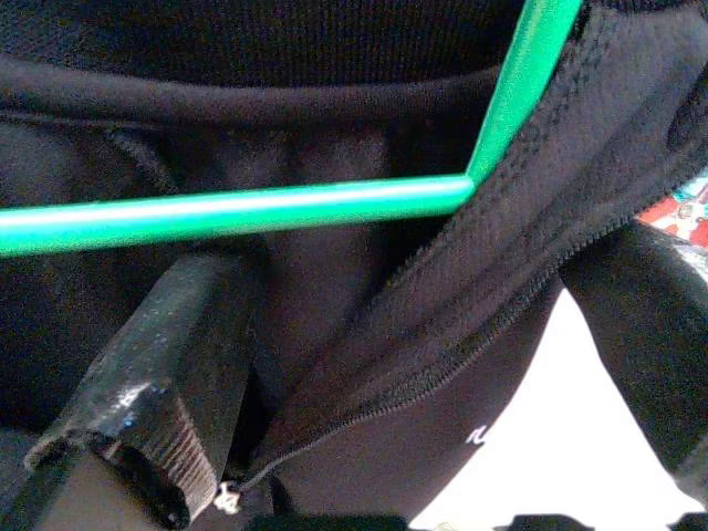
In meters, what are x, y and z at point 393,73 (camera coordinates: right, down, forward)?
(0.007, -0.035, 0.083)

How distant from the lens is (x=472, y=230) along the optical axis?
7.0cm

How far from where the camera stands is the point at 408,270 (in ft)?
0.26

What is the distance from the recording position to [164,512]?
61mm

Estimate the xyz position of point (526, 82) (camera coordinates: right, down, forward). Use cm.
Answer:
(2.4, -2.5, 6.3)

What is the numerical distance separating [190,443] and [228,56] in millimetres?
63

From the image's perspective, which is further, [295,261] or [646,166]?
[295,261]

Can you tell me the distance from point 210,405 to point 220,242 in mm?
29

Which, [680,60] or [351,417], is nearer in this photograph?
[680,60]

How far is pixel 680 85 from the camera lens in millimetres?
67

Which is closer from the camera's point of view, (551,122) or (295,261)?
(551,122)

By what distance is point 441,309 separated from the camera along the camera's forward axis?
0.08m

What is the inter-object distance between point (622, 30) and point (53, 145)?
3.80 inches

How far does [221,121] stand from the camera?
81 millimetres

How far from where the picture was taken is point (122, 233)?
6.5 cm

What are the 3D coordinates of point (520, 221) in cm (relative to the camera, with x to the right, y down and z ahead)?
(2.6, -0.6, 7.0)

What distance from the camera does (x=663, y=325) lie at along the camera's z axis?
6.7 cm

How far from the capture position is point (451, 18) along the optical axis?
0.08 meters

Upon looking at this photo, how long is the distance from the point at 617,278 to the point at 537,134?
0.03 m

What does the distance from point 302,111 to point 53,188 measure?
0.05 metres

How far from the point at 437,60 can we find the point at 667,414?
0.230 feet
